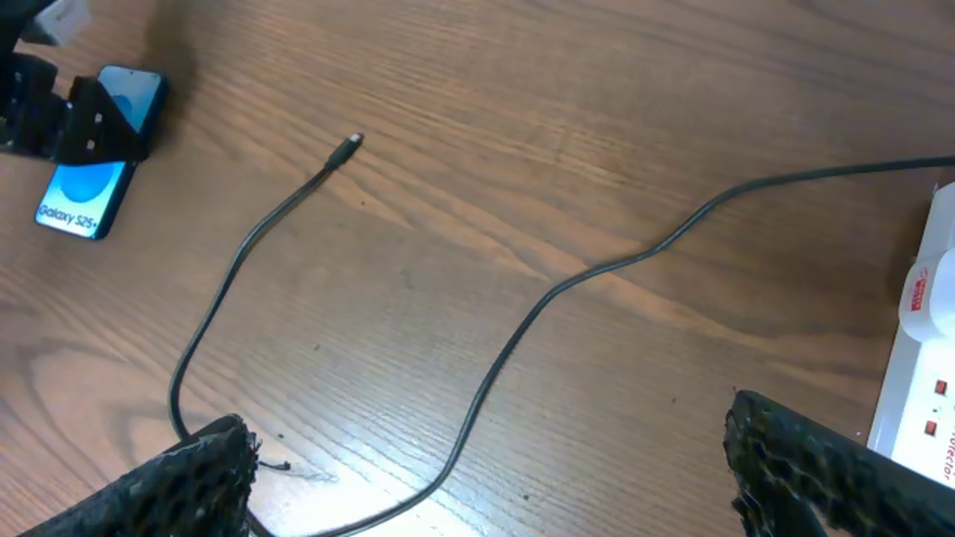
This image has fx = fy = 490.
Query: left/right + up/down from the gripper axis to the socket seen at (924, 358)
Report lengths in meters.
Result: The in-plane displacement from the gripper axis to the socket seen at (924, 358) amounts to 0.239 meters to the right and 0.080 meters down.
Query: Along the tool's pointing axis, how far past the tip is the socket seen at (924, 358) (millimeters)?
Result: Only counting the approach direction, the socket seen at (924, 358) is forward of the fingertip plane by 142 millimeters.
